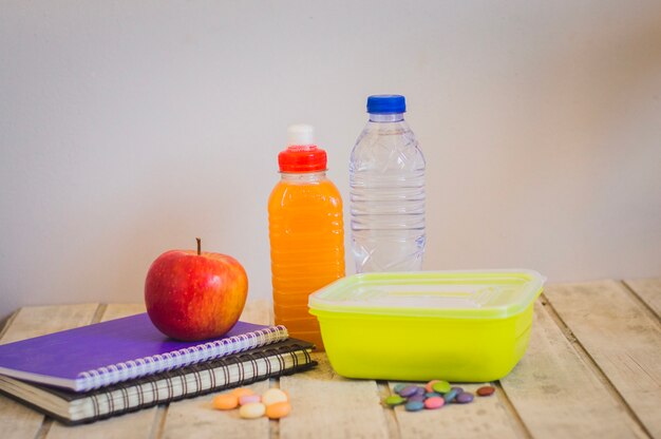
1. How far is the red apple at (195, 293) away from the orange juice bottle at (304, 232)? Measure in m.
Approx. 0.12 m
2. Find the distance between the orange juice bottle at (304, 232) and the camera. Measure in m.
Approx. 1.18 m
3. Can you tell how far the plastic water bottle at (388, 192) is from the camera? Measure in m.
Approx. 1.29 m
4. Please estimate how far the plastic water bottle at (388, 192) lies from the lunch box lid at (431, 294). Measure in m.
Approx. 0.17 m
